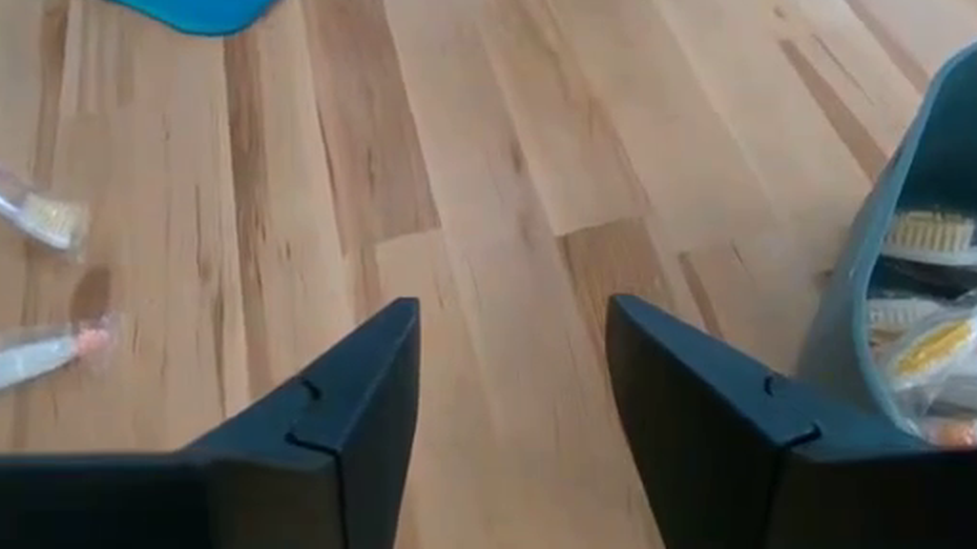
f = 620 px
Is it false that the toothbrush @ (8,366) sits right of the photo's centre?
yes
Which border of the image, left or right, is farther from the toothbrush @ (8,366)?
right
